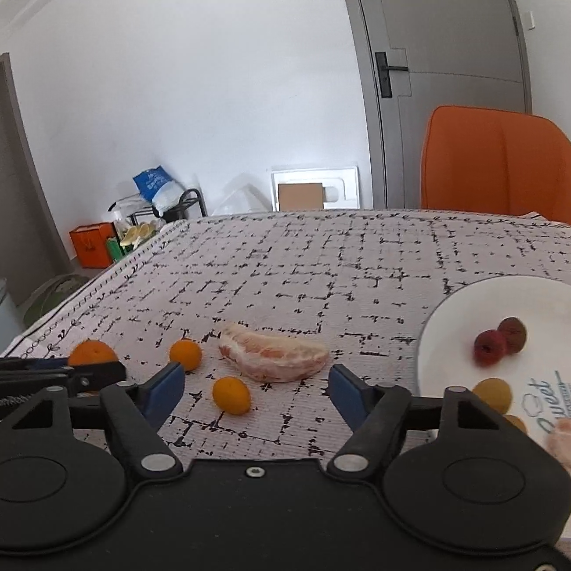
Please, the length of the peeled pomelo segment at pixel [273, 357]?
=> 78 millimeters
If I drew a straight line from the orange chair at pixel [505, 167] to the small kumquat at pixel [231, 395], how long would it be?
=> 737 millimeters
I need to know which of the tablecloth at pixel [334, 263] and the small kumquat at pixel [231, 395] is farther from the camera.
=> the tablecloth
What's the length of the vector from the white plate at pixel [448, 325] to the peeled pomelo segment at pixel [273, 357]?
=> 118 millimeters
From where this photo was taken, how far away is the white plate at pixel [448, 325]?
=> 185 millimeters
Camera-wise, the orange chair at pixel [505, 167] or the peeled pomelo segment at pixel [273, 357], which is closer?
=> the peeled pomelo segment
